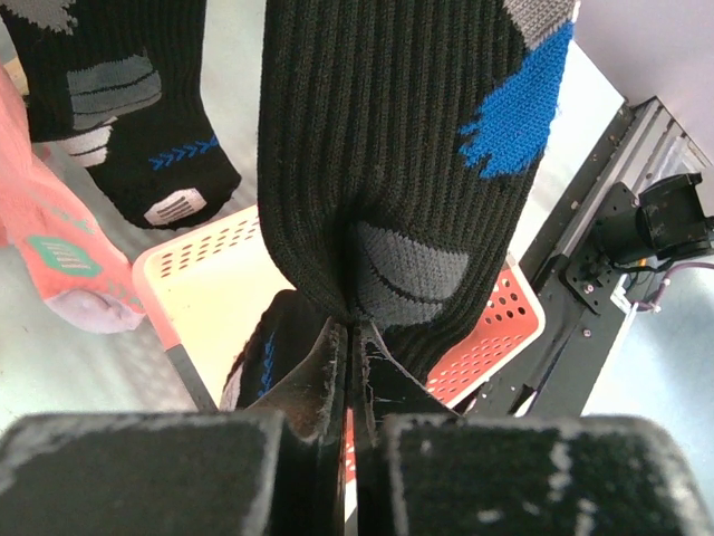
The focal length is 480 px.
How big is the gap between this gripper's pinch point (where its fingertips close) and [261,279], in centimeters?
28.8

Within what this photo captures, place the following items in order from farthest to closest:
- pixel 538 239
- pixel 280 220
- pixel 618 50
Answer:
pixel 618 50, pixel 538 239, pixel 280 220

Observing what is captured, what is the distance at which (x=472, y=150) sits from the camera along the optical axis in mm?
114

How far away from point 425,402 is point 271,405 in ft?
0.086

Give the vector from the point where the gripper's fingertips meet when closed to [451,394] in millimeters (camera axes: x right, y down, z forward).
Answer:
(78, 84, 236)

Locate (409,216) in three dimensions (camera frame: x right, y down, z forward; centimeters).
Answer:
(1.3, -1.2, 11.5)

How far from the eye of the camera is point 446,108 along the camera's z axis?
0.354 feet

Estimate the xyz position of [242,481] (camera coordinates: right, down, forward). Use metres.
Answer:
(-0.008, 0.014, 0.031)

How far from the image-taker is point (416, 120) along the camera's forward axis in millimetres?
107

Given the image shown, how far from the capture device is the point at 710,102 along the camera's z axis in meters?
0.718

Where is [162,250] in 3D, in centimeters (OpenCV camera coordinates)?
(-13.0, -1.2, 32.0)

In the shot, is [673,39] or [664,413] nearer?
[664,413]

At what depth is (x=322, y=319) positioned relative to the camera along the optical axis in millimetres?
140

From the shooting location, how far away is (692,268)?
686 mm

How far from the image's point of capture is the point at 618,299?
60.2 cm

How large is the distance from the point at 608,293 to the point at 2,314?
621 millimetres

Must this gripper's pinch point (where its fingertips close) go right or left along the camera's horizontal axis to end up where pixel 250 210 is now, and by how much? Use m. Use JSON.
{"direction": "left", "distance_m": 0.076}

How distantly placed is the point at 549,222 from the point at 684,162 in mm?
330

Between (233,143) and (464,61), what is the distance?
0.381 metres

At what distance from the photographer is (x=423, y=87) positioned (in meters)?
0.104

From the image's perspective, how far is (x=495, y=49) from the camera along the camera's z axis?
0.347ft

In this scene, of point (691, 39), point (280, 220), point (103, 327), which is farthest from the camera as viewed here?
point (691, 39)

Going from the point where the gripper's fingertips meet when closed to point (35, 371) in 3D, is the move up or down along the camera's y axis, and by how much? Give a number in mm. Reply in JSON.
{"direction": "down", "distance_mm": 56}

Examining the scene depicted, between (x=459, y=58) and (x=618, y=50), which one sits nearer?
(x=459, y=58)

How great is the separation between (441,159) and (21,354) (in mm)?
360

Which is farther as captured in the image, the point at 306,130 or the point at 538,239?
the point at 538,239

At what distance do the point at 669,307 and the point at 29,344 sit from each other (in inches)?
28.63
